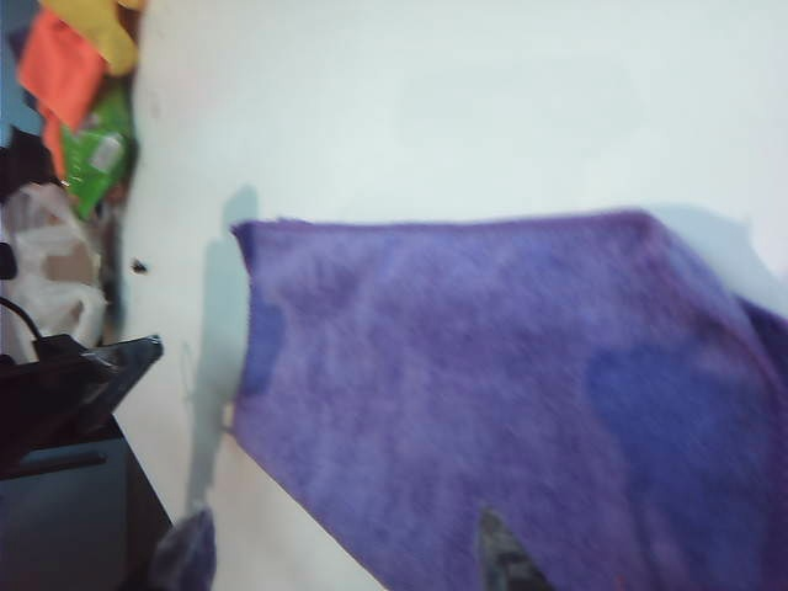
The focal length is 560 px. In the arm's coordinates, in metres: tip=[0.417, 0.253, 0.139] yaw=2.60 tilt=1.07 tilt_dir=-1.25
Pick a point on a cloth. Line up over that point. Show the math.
Cloth: at (493, 394)
Spot straight below the gripper: (652, 451)
Gap right in the image ≈ -0.058 m
Gap up in the image ≈ 0.009 m
Image right, in the arm's axes = (cos(yaw), sin(yaw)) = (cos(2.60), sin(2.60)) = (-0.857, 0.516)
Image up, in the arm's axes = (-sin(yaw), cos(yaw)) = (-0.516, -0.857)
Move = gap right * image right + gap up * image up = -0.058 * (-0.857, 0.516) + 0.009 * (-0.516, -0.857) = (0.045, -0.038) m
Goal = tip + move = (0.417, 0.253) + (0.045, -0.038) = (0.462, 0.215) m
Distance to move = sqrt(0.045^2 + (-0.038)^2) = 0.059 m
Lined up already (within 0.02 m)? 0.059 >= 0.02, so no
